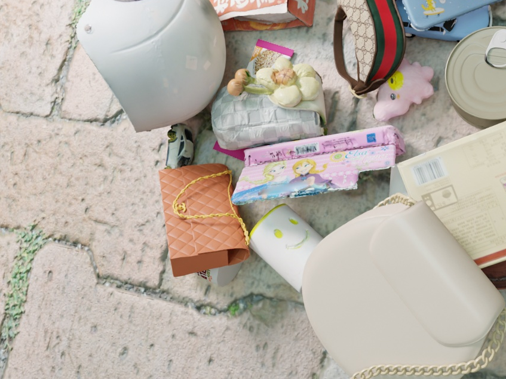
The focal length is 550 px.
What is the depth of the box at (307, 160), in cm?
76.6
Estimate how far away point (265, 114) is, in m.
0.748
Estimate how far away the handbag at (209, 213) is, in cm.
80.3
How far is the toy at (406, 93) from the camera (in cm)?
79.9
